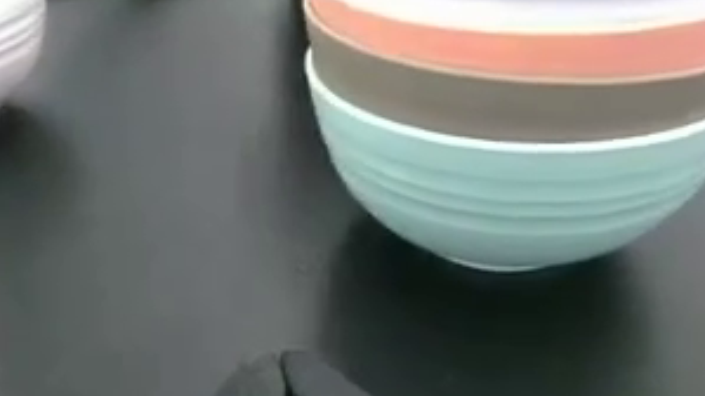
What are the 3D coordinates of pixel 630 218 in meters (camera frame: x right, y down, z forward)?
(0.081, 0.007, 0.247)

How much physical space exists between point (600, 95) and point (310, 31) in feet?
0.300

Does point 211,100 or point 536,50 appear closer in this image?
point 536,50

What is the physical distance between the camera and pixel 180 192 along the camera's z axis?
1.168ft

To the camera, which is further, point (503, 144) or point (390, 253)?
point (390, 253)

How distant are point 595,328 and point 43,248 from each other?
0.220 metres

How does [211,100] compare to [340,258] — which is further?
[211,100]

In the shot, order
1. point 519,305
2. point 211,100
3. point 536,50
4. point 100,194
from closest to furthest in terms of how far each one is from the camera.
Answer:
point 536,50
point 519,305
point 100,194
point 211,100

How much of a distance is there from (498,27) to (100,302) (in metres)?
0.176

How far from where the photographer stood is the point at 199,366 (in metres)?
0.259

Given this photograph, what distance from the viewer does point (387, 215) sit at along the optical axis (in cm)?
26.8

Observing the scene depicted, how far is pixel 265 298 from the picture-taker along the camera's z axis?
0.955 feet

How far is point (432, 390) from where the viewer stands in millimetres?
254

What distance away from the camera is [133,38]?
0.526 meters

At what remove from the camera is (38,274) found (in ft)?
0.985

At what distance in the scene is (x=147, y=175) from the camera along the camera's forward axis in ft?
1.210

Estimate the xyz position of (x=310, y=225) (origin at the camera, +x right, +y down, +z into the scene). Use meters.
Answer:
(-0.019, 0.012, 0.333)

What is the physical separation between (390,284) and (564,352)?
0.216 feet

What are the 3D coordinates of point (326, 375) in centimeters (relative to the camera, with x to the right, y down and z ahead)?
(-0.3, 2.2, 9.5)

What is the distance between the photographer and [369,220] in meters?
0.335

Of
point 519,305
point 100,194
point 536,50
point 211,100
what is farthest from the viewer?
point 211,100

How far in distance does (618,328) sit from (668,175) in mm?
66

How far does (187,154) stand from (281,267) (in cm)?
10.8
